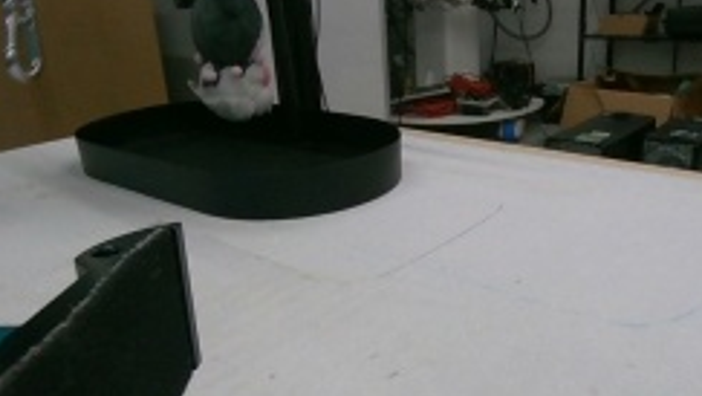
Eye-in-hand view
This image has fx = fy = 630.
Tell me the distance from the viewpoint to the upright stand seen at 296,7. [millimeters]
~519 mm
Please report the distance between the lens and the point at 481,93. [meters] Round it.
~3.21 m
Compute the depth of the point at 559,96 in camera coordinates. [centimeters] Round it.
~327 cm
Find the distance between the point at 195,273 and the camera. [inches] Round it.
~13 in
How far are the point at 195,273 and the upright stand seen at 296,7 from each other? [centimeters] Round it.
~27 cm
